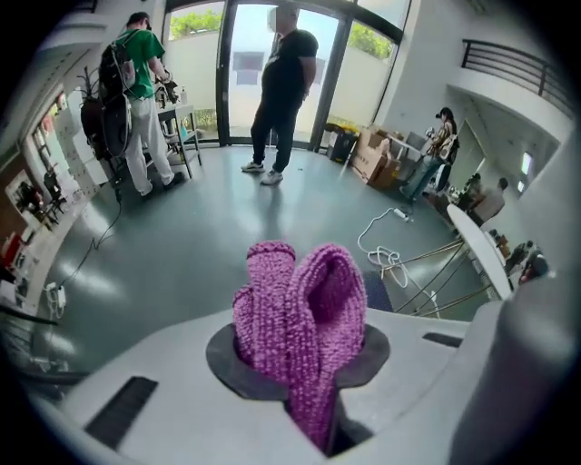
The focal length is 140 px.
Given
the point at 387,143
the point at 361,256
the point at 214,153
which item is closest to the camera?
the point at 361,256

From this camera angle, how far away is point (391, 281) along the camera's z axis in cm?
85.5

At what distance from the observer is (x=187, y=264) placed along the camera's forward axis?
28.51 inches

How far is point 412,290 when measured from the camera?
2.703 feet

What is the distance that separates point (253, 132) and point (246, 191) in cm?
56.8

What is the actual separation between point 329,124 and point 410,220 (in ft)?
6.069

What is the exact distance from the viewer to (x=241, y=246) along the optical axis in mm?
873

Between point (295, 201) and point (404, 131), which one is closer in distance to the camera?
point (295, 201)

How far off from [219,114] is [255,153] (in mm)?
1225

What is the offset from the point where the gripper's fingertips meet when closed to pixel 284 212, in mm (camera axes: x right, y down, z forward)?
(-75, -208, 1029)

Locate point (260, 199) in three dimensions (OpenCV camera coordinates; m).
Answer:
(-0.287, -0.292, 1.211)

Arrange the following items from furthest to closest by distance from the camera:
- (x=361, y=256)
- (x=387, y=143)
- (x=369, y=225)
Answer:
(x=387, y=143) > (x=369, y=225) > (x=361, y=256)

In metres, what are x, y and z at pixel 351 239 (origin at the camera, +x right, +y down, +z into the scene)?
(0.480, 0.064, 1.063)

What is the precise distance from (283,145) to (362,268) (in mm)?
1210

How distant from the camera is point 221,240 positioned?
87.9cm

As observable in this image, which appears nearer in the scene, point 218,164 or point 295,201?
point 295,201

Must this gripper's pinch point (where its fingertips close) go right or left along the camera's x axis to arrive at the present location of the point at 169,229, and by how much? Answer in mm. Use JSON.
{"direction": "left", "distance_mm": 963}

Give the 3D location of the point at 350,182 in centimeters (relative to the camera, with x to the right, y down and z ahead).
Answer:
(80.2, -68.1, 175.2)

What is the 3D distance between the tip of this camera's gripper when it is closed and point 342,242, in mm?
998

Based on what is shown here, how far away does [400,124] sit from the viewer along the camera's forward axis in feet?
5.417

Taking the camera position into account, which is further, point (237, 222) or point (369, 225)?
point (369, 225)

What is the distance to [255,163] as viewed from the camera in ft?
4.703

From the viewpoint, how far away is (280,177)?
4.654 feet

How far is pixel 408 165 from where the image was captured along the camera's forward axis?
7.039 feet

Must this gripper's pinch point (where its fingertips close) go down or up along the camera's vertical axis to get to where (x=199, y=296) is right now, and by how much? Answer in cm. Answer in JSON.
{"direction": "down", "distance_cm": 30.5}

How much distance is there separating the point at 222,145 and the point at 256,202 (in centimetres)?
168.5

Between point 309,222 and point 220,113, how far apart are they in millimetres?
2170
